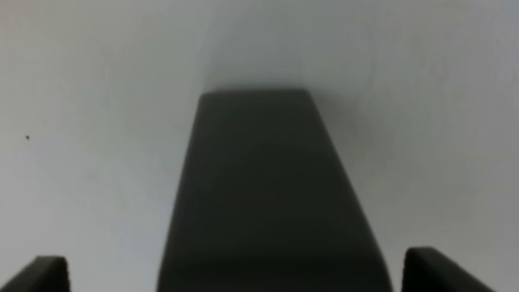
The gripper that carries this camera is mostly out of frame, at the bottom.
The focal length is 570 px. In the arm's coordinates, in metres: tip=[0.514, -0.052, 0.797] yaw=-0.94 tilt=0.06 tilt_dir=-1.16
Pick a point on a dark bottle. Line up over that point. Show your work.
Dark bottle: at (269, 219)
Where the gripper would land: (219, 159)
Error right in the picture ~ 0.003 m
Error up in the picture ~ 0.028 m (measured parallel to the ground, though from here the point appears below the landing spot)
Picture right, in the arm's axes = (cos(yaw), sin(yaw)) = (cos(-0.94), sin(-0.94)) = (0.590, -0.808)
Picture up, in the arm's axes = (-sin(yaw), cos(yaw)) = (0.808, 0.590)
Move = error right * picture right + error up * picture up = 0.003 * (0.590, -0.808) + 0.028 * (0.808, 0.590) = (0.024, 0.014) m
New position = tip + move = (0.514, -0.052) + (0.024, 0.014) = (0.538, -0.038) m
Length of the move = sqrt(0.024**2 + 0.014**2) = 0.028 m
Lined up already (within 0.02 m)? 0.028 >= 0.02, so no
